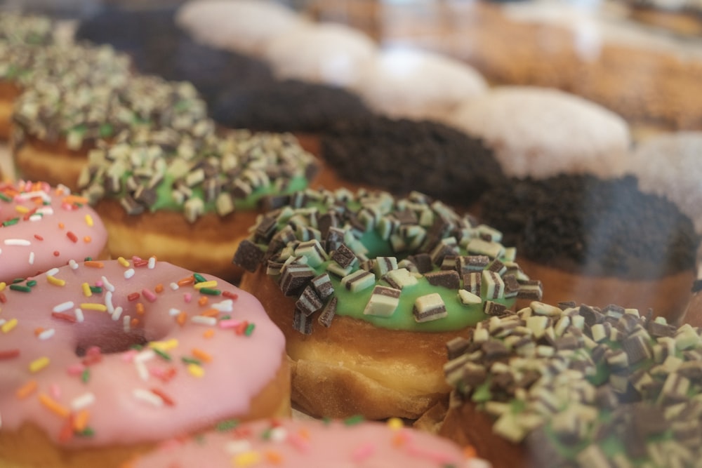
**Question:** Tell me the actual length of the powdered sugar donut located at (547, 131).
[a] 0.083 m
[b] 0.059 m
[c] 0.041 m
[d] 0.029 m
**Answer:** [a] 0.083 m

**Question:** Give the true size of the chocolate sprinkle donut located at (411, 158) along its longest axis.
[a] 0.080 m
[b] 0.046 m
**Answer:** [a] 0.080 m

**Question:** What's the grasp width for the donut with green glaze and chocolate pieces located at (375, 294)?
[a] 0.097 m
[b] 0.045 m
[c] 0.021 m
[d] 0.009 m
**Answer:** [a] 0.097 m

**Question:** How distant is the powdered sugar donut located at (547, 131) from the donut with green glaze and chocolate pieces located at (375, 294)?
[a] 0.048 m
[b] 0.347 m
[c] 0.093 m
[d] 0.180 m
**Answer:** [d] 0.180 m

